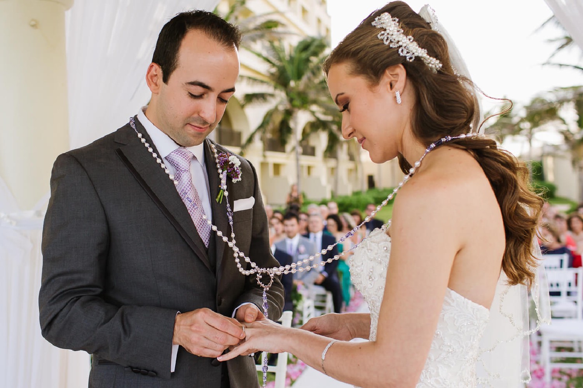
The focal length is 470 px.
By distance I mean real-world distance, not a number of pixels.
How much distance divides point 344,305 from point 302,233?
149 centimetres

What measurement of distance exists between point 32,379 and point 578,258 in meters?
7.08

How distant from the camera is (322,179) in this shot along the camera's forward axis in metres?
33.1

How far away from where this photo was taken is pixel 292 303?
245 inches

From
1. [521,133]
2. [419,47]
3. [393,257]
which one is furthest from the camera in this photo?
[521,133]

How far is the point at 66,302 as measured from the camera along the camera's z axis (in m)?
1.61

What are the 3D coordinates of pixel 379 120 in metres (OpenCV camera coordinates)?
(0.31, -0.26, 1.65)

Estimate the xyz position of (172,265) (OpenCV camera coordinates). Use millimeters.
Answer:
(-443, 267, 1748)

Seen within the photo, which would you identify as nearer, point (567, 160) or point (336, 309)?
point (336, 309)

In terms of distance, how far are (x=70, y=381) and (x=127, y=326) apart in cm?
157

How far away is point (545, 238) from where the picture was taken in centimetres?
174

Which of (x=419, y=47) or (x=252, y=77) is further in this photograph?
(x=252, y=77)

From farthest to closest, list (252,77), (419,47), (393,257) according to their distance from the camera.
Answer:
(252,77) → (419,47) → (393,257)

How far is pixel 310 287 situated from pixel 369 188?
46648mm

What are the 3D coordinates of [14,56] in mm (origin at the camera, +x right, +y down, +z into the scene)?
(-1644, -817, 2797)

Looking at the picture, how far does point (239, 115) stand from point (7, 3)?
19682mm

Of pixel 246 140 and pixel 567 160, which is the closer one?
pixel 246 140

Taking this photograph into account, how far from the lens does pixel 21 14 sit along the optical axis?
2791mm

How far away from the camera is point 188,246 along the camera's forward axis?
1782 millimetres

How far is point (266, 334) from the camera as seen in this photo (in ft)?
5.55

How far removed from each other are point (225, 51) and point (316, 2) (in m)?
30.9

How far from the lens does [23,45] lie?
9.22 ft

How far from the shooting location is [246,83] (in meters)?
20.9
